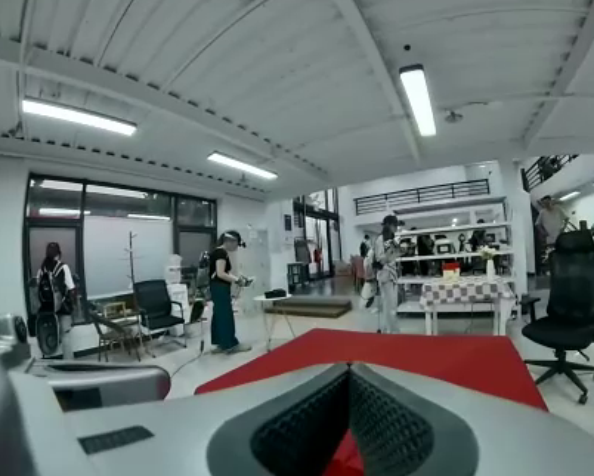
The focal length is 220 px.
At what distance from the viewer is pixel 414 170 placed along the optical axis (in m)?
3.574

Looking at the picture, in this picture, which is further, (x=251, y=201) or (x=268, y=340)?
(x=251, y=201)

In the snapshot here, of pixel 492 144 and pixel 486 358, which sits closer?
pixel 486 358

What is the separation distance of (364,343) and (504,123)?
3.597m

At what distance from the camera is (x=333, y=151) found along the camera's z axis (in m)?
3.598

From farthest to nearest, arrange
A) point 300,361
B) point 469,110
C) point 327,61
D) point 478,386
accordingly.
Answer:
point 469,110 > point 327,61 > point 300,361 > point 478,386

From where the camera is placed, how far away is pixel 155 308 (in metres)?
2.985

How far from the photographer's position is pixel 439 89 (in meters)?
1.863

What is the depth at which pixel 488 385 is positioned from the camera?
307 mm

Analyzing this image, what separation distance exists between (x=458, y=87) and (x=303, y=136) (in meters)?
2.090

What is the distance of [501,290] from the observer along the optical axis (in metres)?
1.365

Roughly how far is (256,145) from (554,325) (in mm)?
3759

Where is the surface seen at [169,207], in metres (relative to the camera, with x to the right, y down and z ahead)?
(-2.470, -0.594, 4.241)

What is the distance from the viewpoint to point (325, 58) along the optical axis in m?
1.713

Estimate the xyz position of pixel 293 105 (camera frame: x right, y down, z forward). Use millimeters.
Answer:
(-95, -1516, 2436)

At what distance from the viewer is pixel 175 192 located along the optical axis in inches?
170.09

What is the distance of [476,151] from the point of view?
2850 millimetres

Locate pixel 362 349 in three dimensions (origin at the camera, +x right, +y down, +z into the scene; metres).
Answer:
(0.206, 0.373, 0.663)

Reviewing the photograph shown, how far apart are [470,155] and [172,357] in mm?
5376

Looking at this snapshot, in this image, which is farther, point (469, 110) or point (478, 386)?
point (469, 110)

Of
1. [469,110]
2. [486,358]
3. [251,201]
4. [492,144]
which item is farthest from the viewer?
[251,201]

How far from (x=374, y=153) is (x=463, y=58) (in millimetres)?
2199

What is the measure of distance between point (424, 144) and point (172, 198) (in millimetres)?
4617
